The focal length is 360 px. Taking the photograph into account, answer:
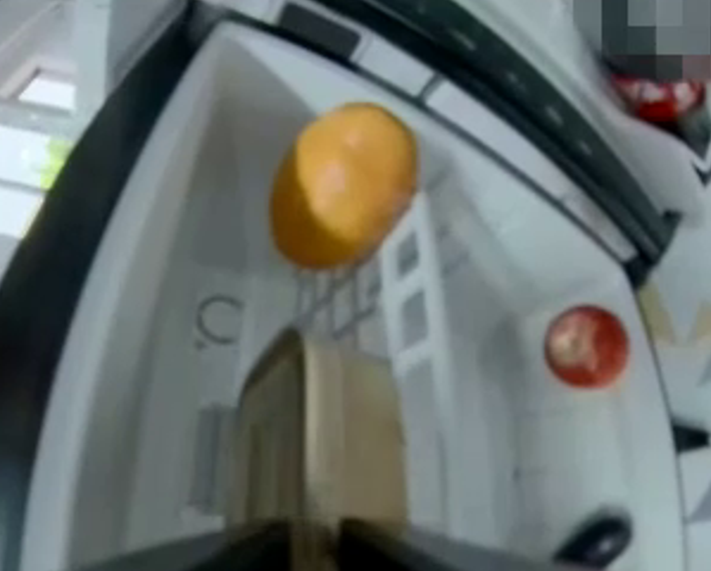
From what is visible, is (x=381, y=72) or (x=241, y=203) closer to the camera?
(x=381, y=72)

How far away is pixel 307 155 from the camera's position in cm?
16.3

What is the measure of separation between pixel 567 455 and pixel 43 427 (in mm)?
425

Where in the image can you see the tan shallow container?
(324, 434)

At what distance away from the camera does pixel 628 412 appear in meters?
0.291

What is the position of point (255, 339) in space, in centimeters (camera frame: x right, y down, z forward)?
(-9.0, 4.7, 31.1)

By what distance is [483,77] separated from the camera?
0.196m

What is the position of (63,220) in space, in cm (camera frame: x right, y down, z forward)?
(-7.5, -2.0, 7.6)

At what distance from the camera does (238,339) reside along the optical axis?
0.306 meters

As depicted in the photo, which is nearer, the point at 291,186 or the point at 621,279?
the point at 291,186

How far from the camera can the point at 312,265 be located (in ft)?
0.603

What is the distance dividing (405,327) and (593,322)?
0.243 meters

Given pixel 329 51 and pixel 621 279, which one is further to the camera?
pixel 621 279

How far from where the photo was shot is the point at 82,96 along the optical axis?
45.1 centimetres

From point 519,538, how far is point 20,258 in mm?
475

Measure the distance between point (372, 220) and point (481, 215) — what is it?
148mm

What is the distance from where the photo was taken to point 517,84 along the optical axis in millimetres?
201

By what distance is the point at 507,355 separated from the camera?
430 millimetres
